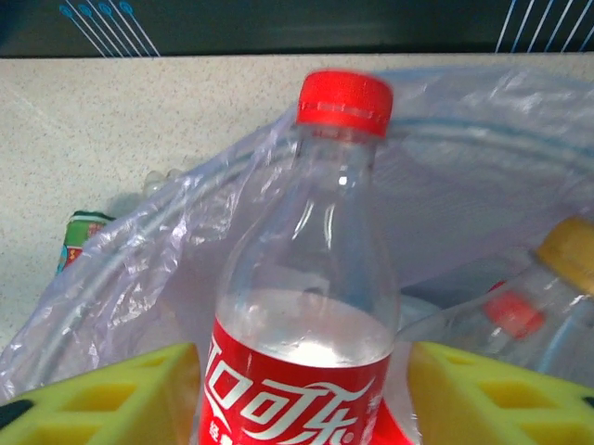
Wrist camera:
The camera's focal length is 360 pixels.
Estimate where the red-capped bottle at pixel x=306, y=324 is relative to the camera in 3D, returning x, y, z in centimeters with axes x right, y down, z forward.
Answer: (0.2, 2.9, 10.6)
